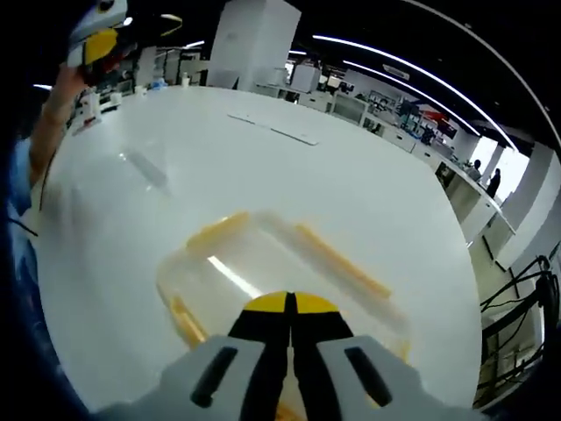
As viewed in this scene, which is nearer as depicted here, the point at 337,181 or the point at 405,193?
the point at 337,181

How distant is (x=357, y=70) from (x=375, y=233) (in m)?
6.401

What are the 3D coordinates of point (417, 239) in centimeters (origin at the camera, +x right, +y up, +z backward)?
(20.5, -4.2, -24.4)

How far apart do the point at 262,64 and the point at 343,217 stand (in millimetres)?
3348

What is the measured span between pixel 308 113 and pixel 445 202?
0.682 metres

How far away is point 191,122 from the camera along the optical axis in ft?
1.306

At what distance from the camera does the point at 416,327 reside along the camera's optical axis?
130mm

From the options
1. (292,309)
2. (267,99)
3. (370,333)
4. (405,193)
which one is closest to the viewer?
(292,309)

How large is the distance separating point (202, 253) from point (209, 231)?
0.026 meters

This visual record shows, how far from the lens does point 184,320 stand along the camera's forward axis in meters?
0.101

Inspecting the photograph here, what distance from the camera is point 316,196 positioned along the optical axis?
0.258 metres

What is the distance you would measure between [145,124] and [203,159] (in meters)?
0.325

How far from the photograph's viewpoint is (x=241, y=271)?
14.7cm

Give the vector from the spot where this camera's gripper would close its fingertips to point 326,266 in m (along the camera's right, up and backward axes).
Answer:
(0.024, 0.003, -0.045)

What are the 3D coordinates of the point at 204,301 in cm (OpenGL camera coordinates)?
(-6.5, -6.7, -11.8)

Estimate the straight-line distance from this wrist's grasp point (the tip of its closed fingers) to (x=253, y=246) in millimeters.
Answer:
67

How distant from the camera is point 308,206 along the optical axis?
0.778 ft

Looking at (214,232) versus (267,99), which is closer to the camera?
(214,232)

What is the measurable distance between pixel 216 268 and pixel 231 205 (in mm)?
83

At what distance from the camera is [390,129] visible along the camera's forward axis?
1.828m

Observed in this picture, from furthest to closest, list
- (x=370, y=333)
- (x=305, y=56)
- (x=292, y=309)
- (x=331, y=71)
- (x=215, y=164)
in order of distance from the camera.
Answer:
(x=331, y=71), (x=305, y=56), (x=215, y=164), (x=370, y=333), (x=292, y=309)

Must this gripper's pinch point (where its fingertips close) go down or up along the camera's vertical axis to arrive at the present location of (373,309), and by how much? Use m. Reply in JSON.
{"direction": "down", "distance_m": 0.035}

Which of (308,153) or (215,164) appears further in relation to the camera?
(308,153)

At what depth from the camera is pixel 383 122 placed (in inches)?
81.43

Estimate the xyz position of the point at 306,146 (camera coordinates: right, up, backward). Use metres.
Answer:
(0.037, 0.153, -0.406)

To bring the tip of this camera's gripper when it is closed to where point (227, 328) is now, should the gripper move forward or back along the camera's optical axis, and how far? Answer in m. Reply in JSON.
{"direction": "back", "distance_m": 0.020}

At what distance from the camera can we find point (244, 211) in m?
0.202
